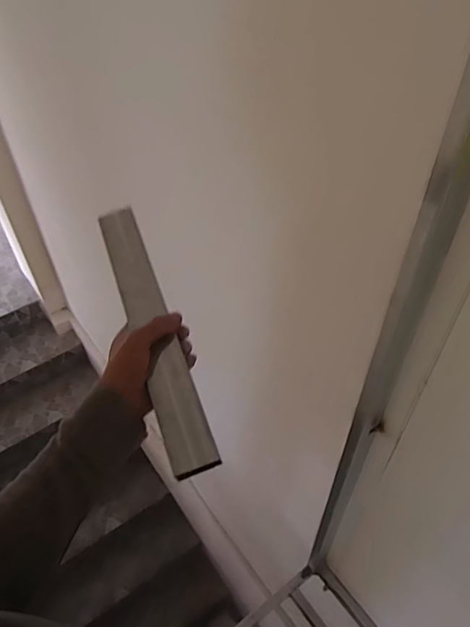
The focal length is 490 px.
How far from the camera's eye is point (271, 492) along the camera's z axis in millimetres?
2033

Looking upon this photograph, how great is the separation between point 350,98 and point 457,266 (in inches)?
14.83

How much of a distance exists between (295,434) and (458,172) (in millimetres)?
1604

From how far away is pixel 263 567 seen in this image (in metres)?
2.09

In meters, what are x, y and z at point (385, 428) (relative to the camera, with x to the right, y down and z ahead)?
(0.263, 0.201, 0.846)

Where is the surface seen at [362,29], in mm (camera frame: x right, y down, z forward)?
(195, -433, 741)

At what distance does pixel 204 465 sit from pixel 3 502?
7.60 inches

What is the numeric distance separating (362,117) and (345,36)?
0.412 ft

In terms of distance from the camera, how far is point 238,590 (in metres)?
2.19

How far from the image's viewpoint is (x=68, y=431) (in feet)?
1.63

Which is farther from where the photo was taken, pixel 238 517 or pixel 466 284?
pixel 238 517

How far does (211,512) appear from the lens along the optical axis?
221.0cm

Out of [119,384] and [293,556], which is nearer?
[119,384]

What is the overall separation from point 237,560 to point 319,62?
2078 mm

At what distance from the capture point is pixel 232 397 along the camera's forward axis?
201.5 cm

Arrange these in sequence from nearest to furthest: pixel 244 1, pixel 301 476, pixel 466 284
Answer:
pixel 466 284, pixel 244 1, pixel 301 476

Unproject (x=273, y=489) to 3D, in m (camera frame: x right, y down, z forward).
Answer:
(0.161, 0.734, 2.023)

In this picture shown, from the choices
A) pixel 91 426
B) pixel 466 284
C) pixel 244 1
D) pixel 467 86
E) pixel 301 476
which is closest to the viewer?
pixel 467 86

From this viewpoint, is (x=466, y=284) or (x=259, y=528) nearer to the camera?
(x=466, y=284)

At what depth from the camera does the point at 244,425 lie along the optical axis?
202.3 cm

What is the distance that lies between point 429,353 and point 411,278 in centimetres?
15.4

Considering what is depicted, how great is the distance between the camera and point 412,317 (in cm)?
64.2

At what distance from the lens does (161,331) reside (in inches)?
21.54
